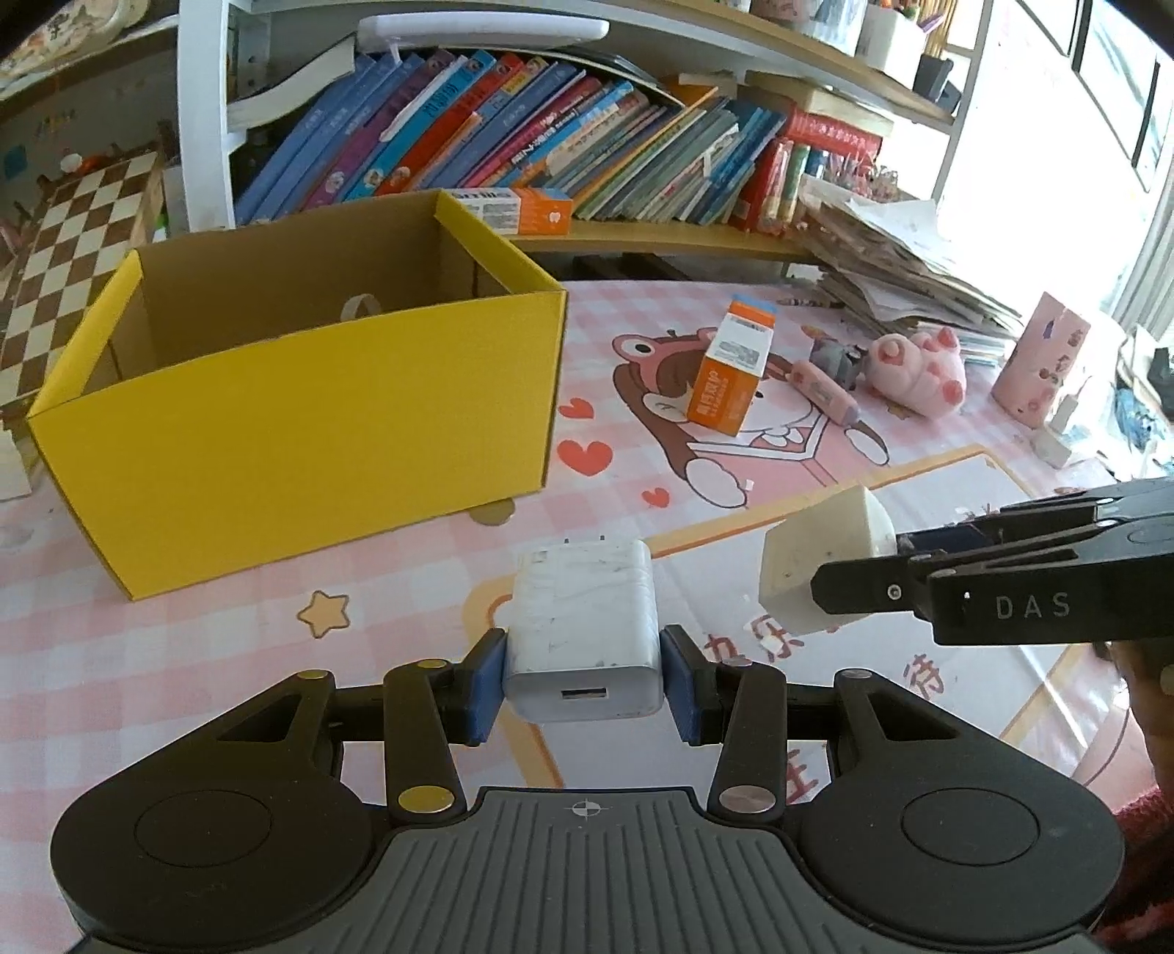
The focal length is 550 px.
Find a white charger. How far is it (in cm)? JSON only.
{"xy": [585, 634], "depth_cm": 13.5}
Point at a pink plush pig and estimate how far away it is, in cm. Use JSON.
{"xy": [919, 372], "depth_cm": 41.8}
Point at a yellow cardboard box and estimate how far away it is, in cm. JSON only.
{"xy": [213, 425], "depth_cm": 17.7}
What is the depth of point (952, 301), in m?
0.525
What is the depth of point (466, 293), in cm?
32.6
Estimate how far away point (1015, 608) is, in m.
0.099
